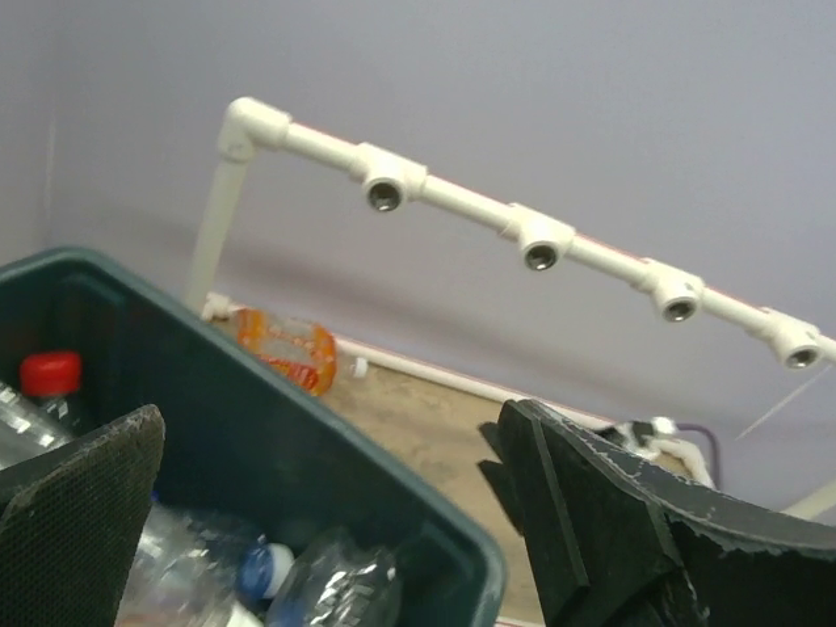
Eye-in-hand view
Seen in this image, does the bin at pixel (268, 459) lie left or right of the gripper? left
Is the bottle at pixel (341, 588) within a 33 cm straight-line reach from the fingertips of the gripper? yes
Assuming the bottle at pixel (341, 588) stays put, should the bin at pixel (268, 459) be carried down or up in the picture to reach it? down
